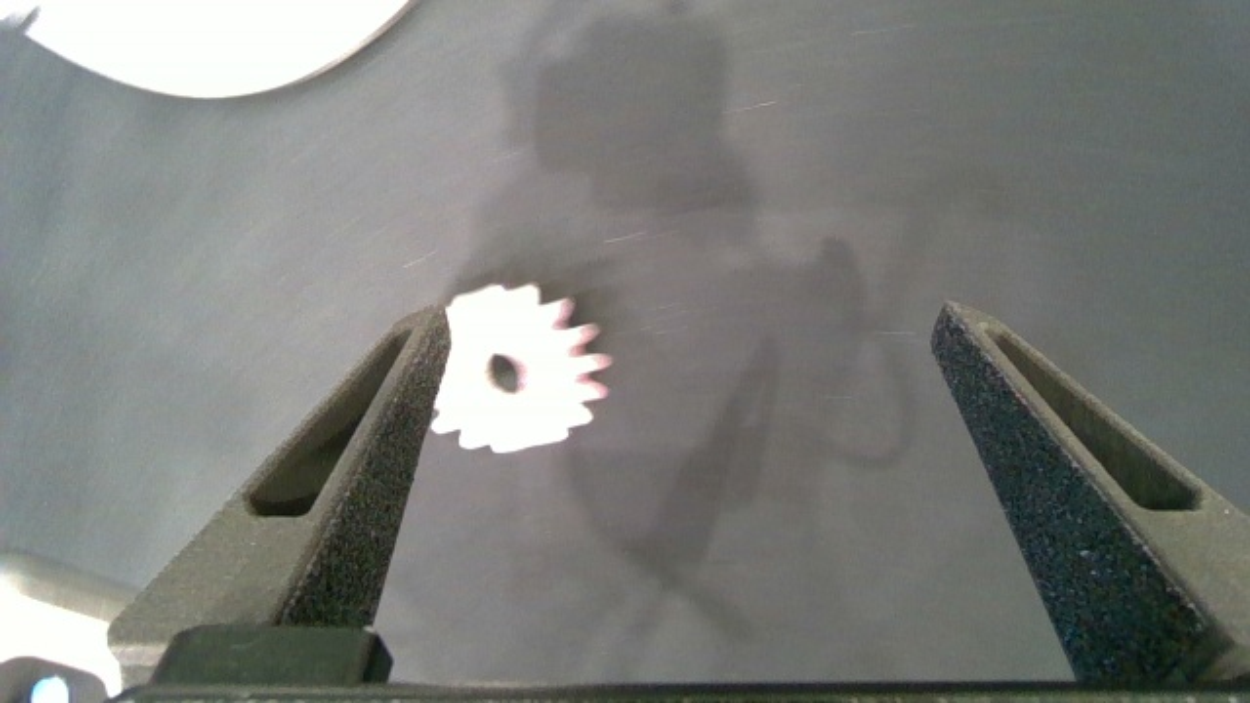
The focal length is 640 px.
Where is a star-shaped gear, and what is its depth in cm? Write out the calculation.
Position in the image: (520, 368)
Edge pixels: (512, 452), (533, 285)
Size in the image = √((533 - 512)² + (452 - 285)²) = 168 px
Real size ≈ 4.9 cm
Depth = focal length · real size / size in the image = 640 · 4.9 / 168 = 18.7 cm
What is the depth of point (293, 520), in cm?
7.5
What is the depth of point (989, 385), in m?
0.105
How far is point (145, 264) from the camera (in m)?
0.196
